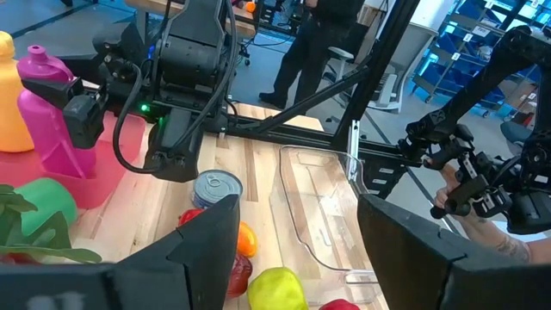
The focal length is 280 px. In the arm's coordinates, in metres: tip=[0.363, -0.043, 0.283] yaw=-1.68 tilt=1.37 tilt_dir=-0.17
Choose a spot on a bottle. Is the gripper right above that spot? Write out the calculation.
Bottle: at (47, 112)
Where the gripper would land: below the image
Error right in the image ≈ -0.272 m
Error up in the image ≈ 0.240 m
Image right, in the arm's axes = (cos(yaw), sin(yaw)) = (cos(-1.68), sin(-1.68)) = (-0.109, -0.994)
Image up, in the arm's axes = (-sin(yaw), cos(yaw)) = (0.994, -0.109)
Move = error right × image right + error up × image up = -0.272 × (-0.109, -0.994) + 0.240 × (0.994, -0.109) = (0.268, 0.244) m
New position = tip + move = (0.363, -0.043) + (0.268, 0.244) = (0.631, 0.201) m
Length of the move = √(0.268² + 0.244²) = 0.362 m
Lined up (within 0.02 m)? 0.362 ≥ 0.02, so no
